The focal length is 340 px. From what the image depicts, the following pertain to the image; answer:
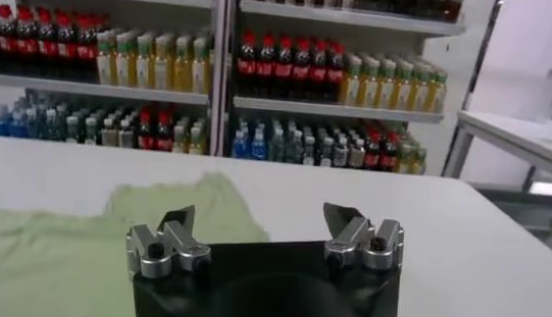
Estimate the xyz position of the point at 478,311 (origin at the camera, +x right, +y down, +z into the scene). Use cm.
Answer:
(19.9, 15.1, 33.3)

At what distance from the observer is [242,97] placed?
1.339 metres

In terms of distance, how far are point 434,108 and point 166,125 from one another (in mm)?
1121

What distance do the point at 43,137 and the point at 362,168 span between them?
1354 millimetres

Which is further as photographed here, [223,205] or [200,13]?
[200,13]

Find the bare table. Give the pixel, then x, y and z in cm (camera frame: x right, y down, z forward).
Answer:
[469, 256], at (23.8, 12.0, 41.7)

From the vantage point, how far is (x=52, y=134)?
53.93 inches

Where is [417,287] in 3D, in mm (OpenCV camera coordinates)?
(148, 135, 353)

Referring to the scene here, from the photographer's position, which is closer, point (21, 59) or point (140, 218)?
point (140, 218)

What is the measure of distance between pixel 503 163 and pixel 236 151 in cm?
183.5

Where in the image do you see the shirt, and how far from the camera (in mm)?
(60, 256), 327 mm

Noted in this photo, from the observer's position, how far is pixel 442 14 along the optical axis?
1360mm

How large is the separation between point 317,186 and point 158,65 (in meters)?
1.019

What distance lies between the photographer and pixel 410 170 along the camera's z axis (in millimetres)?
1496

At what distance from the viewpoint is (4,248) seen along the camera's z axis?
1.064 ft

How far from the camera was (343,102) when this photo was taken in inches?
55.34

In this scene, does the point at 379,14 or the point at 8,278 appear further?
the point at 379,14

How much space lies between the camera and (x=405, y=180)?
0.603m

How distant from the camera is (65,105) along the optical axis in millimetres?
1455
